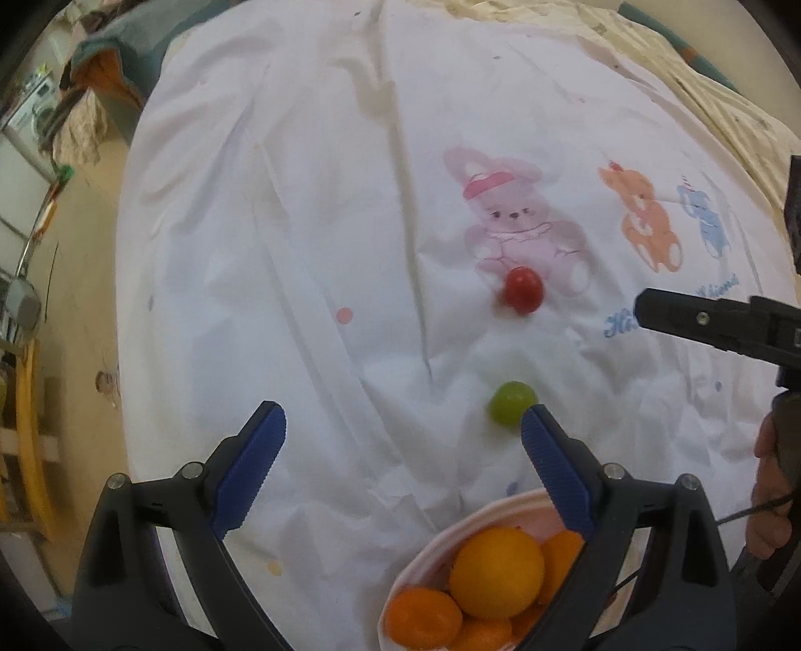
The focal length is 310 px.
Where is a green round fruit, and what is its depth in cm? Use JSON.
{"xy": [513, 398], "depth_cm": 17.6}
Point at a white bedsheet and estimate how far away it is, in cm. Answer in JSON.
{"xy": [365, 161], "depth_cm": 22.7}
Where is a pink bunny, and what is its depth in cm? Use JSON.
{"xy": [515, 234], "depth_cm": 23.2}
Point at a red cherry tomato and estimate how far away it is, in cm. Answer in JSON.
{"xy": [524, 290], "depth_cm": 20.3}
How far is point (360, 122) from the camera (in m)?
0.240
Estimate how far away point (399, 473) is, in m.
0.168
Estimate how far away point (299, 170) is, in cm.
22.1
